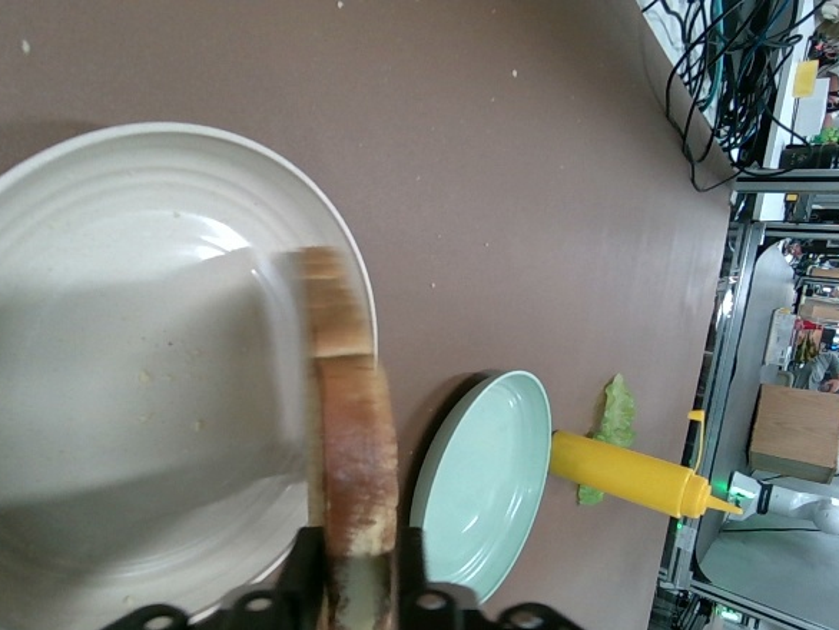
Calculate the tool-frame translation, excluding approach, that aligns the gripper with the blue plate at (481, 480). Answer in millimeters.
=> The gripper should go 83 millimeters right and 76 millimeters down.
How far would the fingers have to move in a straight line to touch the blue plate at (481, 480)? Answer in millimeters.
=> Around 325 millimeters, I'd say.
